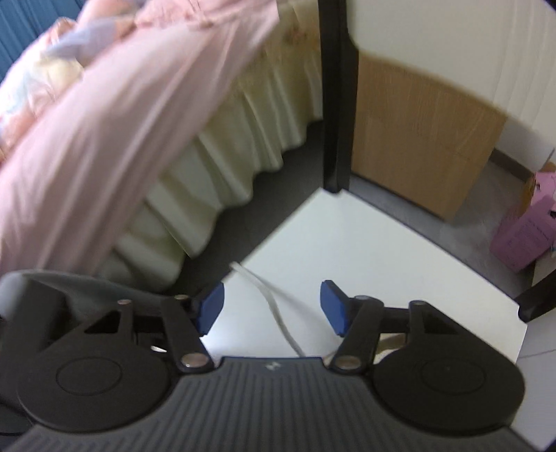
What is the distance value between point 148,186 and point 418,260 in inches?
18.08

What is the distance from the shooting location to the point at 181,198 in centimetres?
53.4

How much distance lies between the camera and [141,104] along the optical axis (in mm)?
395

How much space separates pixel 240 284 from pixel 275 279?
4.2 cm

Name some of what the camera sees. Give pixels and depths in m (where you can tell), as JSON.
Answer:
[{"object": "pink cover", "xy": [122, 122], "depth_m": 0.379}, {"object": "pink box", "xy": [528, 236]}, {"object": "black frame post", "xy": [337, 104]}, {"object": "lace", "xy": [257, 282]}]

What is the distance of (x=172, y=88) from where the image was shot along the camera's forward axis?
420mm

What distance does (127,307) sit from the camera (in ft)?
0.261

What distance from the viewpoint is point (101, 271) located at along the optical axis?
16.45 inches

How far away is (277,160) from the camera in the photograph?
73.2 centimetres

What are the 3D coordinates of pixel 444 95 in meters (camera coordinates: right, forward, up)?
(0.340, 0.380, 0.255)

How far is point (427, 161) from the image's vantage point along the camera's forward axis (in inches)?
21.29

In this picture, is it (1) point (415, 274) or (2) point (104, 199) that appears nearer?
(1) point (415, 274)

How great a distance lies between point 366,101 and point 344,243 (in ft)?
1.307

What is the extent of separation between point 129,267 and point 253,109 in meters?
0.468

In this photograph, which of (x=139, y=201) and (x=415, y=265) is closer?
(x=415, y=265)

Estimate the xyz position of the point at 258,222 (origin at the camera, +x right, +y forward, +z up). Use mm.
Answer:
(-33, 667, 5)

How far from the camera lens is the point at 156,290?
1.787 feet

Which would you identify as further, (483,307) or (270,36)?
(270,36)
